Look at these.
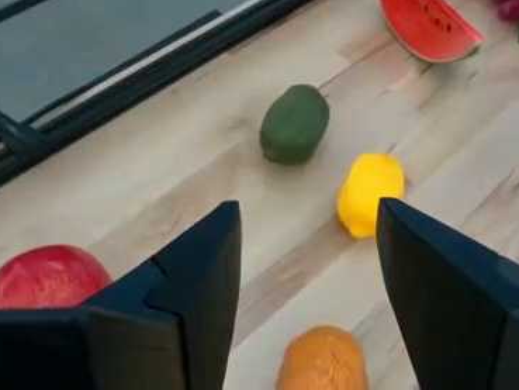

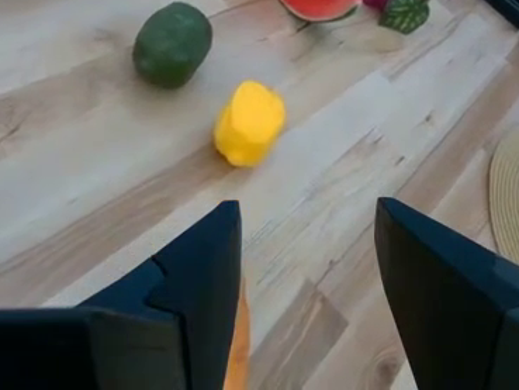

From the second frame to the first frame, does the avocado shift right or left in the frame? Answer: right
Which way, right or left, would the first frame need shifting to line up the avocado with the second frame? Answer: left
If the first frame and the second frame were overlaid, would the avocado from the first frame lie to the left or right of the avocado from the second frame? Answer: right
